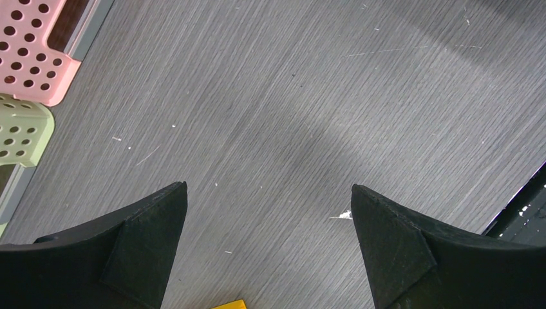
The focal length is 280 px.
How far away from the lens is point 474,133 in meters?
0.231

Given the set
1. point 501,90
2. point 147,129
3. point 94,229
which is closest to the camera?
point 94,229

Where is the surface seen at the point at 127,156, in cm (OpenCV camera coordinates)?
(-15.2, 0.0, 29.1)

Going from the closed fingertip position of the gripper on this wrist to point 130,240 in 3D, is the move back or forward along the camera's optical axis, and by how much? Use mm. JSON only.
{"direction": "back", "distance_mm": 59}

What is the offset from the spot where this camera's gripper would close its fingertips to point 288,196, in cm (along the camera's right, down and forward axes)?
(1.7, 2.0, 11.4)

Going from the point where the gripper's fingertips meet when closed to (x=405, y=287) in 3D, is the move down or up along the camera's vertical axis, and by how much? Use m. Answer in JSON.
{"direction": "down", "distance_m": 0.024}

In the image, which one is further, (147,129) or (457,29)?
(147,129)

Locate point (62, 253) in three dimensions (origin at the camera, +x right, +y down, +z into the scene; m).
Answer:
(-0.047, 0.022, 0.061)

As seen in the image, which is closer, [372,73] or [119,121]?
[372,73]

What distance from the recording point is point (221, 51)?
0.265 m

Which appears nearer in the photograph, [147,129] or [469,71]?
[469,71]

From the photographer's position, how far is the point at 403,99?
0.239 metres

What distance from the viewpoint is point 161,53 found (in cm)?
27.6

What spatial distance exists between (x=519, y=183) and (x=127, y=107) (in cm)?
36.8

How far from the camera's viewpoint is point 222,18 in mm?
262

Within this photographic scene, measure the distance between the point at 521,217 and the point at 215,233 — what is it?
27.1cm

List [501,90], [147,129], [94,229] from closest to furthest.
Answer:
[94,229] < [501,90] < [147,129]

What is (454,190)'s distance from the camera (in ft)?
0.780

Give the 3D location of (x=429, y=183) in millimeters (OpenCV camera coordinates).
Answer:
(137, 24, 241)

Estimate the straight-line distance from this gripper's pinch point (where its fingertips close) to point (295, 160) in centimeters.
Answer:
11.4

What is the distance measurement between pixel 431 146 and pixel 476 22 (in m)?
0.106

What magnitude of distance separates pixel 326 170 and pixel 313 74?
8.8 cm

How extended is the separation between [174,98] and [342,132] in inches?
6.55

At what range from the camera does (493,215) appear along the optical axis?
0.767 ft

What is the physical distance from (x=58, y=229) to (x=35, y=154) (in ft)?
0.291

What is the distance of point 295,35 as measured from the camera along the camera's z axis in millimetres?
251

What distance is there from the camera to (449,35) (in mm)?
229
